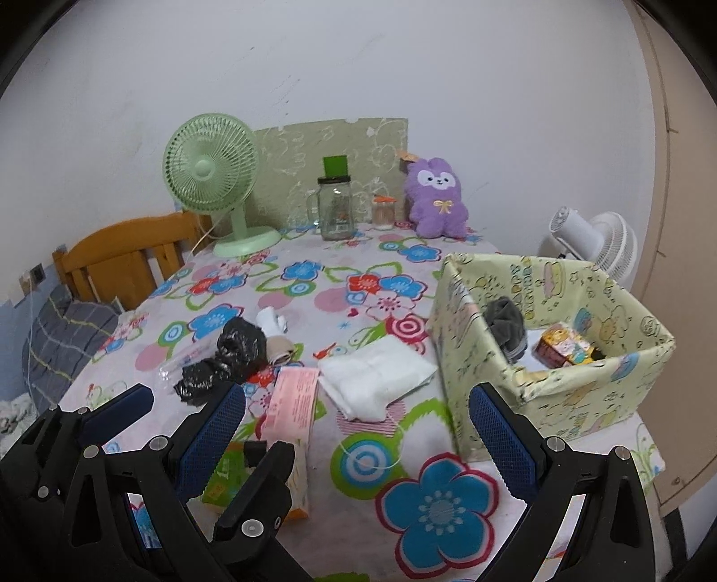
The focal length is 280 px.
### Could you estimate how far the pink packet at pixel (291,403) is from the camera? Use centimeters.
21.8 cm.

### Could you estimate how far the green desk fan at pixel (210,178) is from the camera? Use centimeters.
43.0 cm.

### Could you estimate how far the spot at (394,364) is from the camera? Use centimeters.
22.8 cm.

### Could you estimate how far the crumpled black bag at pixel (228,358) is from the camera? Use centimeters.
24.2 cm.

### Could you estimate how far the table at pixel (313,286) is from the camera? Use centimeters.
41.4 cm.

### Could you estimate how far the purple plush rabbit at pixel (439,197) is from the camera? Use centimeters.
55.3 cm.

